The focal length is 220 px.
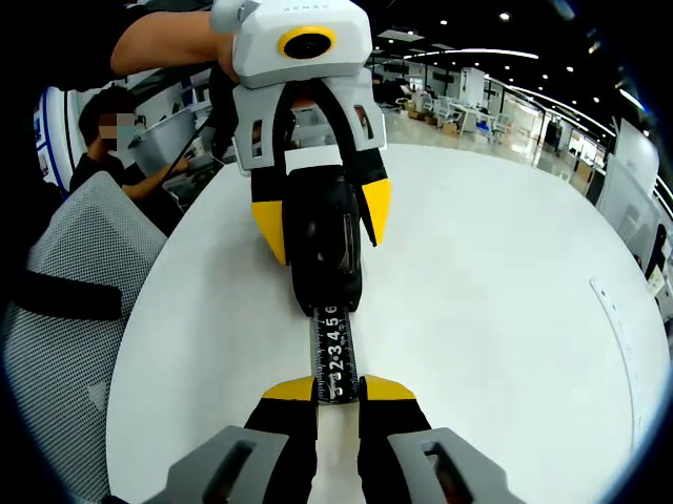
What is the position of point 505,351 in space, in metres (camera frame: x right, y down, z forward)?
(0.131, 0.067, 0.131)

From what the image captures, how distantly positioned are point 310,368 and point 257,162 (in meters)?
0.14

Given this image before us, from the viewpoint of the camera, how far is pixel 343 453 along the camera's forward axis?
99 millimetres

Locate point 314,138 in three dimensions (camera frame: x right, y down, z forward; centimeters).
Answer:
(-13.4, -69.6, 105.0)

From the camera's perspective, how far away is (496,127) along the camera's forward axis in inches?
121.87

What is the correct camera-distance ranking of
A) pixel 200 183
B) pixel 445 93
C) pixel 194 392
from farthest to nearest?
pixel 445 93, pixel 200 183, pixel 194 392

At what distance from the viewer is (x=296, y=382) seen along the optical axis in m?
0.09

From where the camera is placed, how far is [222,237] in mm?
240

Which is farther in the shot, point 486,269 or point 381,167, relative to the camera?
point 486,269

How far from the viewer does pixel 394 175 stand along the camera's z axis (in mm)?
319

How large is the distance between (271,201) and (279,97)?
74 millimetres

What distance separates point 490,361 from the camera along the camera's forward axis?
0.13 metres

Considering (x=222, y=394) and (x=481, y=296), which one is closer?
(x=222, y=394)

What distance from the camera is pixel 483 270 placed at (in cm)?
18.6

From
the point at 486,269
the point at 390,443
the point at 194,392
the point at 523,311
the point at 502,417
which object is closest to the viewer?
the point at 390,443

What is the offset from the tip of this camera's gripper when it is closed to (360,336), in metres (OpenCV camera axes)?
(0.010, -0.012, 0.028)

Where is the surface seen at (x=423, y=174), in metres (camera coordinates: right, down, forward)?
(0.136, -0.151, 0.323)

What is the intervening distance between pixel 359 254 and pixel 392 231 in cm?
10.3

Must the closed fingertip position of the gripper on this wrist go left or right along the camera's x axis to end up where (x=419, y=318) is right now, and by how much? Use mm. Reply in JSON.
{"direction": "right", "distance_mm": 56}

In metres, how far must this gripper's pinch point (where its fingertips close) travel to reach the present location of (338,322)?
0.03

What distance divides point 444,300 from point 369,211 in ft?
0.31

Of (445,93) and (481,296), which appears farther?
(445,93)

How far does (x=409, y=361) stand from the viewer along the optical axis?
0.452 feet

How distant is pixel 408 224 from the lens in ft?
0.77

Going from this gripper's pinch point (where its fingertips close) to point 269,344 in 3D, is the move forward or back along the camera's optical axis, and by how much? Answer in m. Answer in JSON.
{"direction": "forward", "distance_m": 0.025}

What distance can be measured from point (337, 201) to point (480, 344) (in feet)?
0.48

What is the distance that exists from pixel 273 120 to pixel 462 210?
24.5 centimetres
